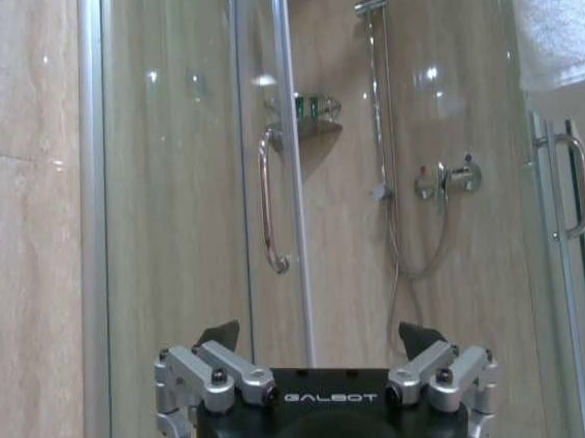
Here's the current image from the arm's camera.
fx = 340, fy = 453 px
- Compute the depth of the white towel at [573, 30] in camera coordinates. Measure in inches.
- 15.3 in
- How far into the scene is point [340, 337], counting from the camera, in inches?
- 45.1 in
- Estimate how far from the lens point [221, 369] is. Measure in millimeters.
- 131 mm
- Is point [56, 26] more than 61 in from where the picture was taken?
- No
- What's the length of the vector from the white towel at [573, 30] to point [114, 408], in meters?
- 0.794 m
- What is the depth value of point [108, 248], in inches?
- 24.6 in
